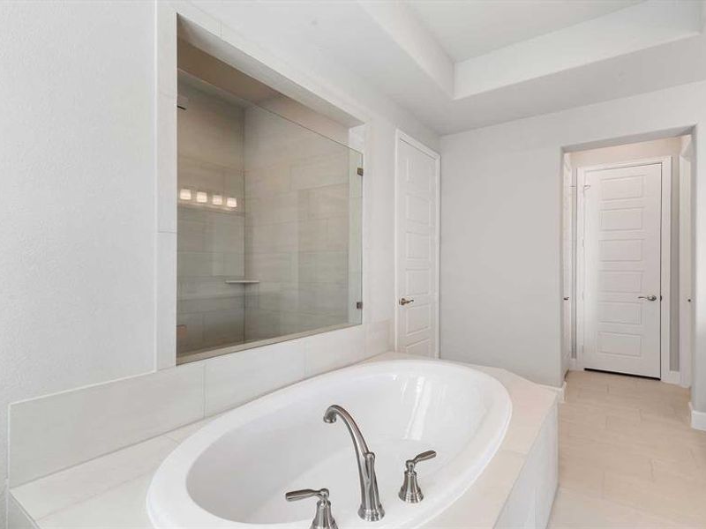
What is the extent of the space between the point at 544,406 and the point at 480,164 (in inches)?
93.2

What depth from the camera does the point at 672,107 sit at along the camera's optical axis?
2.72 metres

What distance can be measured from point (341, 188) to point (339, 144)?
0.94ft

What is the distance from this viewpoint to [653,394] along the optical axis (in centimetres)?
338

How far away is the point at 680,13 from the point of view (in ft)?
7.01

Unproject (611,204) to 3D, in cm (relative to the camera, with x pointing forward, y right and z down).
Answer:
(405, 270, -62)

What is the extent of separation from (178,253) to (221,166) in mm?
623

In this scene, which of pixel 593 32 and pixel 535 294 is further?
pixel 535 294

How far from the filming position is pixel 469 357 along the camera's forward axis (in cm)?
350

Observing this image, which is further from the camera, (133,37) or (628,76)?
(628,76)

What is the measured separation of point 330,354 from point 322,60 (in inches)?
66.6

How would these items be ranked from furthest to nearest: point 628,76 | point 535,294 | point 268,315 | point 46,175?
1. point 535,294
2. point 628,76
3. point 268,315
4. point 46,175

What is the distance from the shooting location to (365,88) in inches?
100

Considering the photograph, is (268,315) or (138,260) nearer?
(138,260)

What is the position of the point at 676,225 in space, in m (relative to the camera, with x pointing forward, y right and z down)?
(3.76, 3.13, -0.38)

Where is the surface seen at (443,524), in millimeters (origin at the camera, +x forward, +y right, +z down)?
(927, 217, 626)

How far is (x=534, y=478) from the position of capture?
4.55ft

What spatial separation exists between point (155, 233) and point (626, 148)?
4.53 m

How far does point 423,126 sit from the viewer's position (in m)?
3.33

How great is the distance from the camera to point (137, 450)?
4.13 ft

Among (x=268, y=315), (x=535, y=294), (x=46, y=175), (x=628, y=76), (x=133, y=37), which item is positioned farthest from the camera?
(x=535, y=294)

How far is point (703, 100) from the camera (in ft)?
8.63

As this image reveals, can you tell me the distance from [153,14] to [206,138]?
549 millimetres
